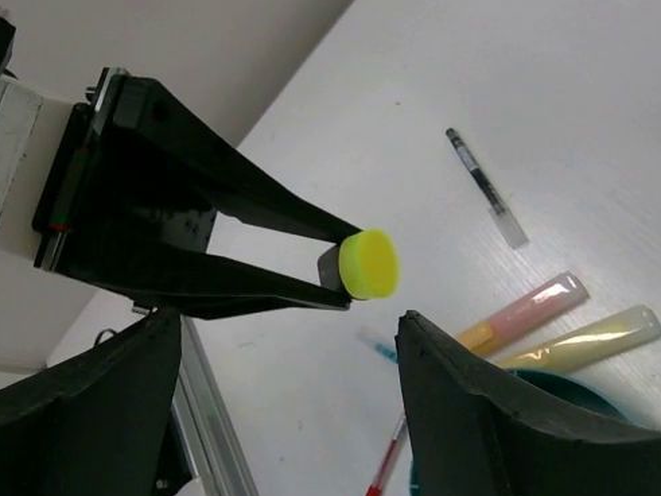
(1) What distance is the yellow cap @ <368, 263> from the camera at? Answer in a sentence.
Solution: The yellow cap @ <368, 263> has a depth from the camera of 192 mm.
(2) Distance of pixel <255, 422> from the lens? Answer in a sentence.
Solution: The range from the camera to pixel <255, 422> is 577 mm.
(3) Compare pixel <333, 146> with pixel <566, 8>: which one is closer to the camera? Answer in a sentence.
Solution: For pixel <333, 146> versus pixel <566, 8>, closer to the camera is pixel <566, 8>.
(4) Which is nearer to us in this shot, pixel <403, 132> or pixel <560, 193>? Answer in a sentence.
Solution: Of pixel <403, 132> and pixel <560, 193>, the lower depth value goes to pixel <560, 193>.
(5) In this picture, how far from the camera is pixel <380, 197>? Answer in a sentence.
Solution: The z-distance from the camera to pixel <380, 197> is 561 mm.
